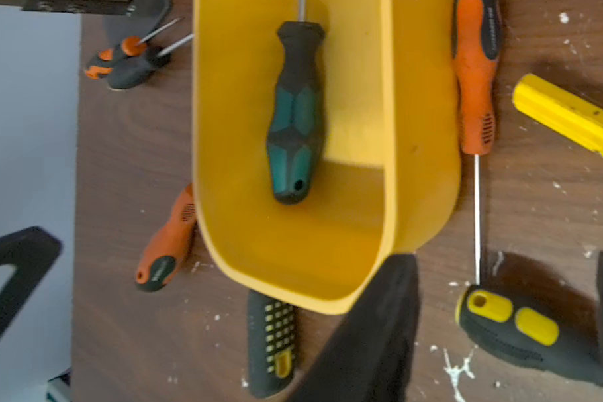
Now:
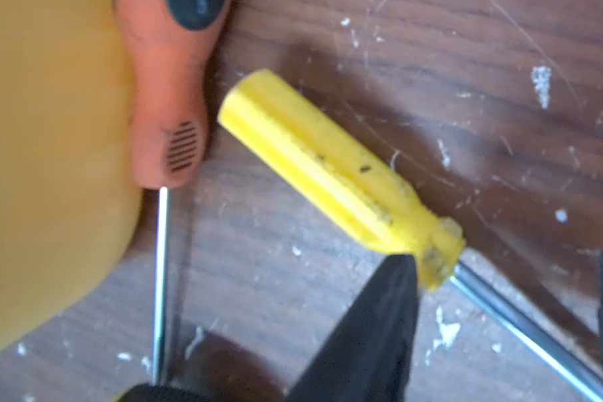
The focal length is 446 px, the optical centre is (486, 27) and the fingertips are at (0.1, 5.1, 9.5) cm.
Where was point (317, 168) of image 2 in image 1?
[571, 114]
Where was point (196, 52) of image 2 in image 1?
[490, 74]
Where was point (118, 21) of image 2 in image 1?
[456, 61]
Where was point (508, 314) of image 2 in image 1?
out of view
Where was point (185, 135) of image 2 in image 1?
[488, 121]
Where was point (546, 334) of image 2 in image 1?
out of view
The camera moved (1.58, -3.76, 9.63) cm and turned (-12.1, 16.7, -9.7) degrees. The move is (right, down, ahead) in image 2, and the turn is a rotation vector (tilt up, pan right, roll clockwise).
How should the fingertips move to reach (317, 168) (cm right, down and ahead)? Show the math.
In image 1: (571, 114)
Lens distortion: small
Corrected for the turn = (571, 114) rotated by (12.1, -16.7, 9.7) degrees = (432, 20)
Disparity in y = 20 - 168 = -148 px
Pixels from centre = 20 - 27 = -7 px
Depth = (focal length * move down - pixels from centre * move ahead) / disparity = (446 * (-3.76) - (-7) * 9.63) / (-148) = (-1676.96 - (-67.41)) / (-148) = -1609.55 / (-148) = 10.9 cm
Right of the camera ≈ -4.2 cm
Down from the camera ≈ 3.2 cm
Offset = (right, down, depth) - fingertips = (-4.2, 3.2, 10.9) - (0.1, 5.1, 9.5) = (-4.3, -1.9, 1.4) cm
Is that point where the fingertips would close? no
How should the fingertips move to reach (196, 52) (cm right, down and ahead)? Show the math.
In image 1: (490, 74)
Lens distortion: small
Corrected for the turn = (490, 74) rotated by (12.1, -16.7, 9.7) degrees = (356, -32)
Disparity in x = 356 - 196 = 160 px
Pixels from centre = 356 - 486 = -130 px
Depth = (focal length * move right - pixels from centre * move ahead) / disparity = (446 * 1.58 - (-130) * 9.63) / 160 = (704.68 - (-1251.9)) / 160 = 1956.58 / 160 = 12.2 cm
Right of the camera = (x - centre x) * depth / focal length = (196 - 486) * 12.2 / 446 = -7.9 cm
Down from the camera = (y - centre y) * depth / focal length = (52 - 27) * 12.2 / 446 = 0.7 cm
Offset = (right, down, depth) - fingertips = (-7.9, 0.7, 12.2) - (0.1, 5.1, 9.5) = (-8.0, -4.4, 2.7) cm
Is that point where the fingertips would close? no
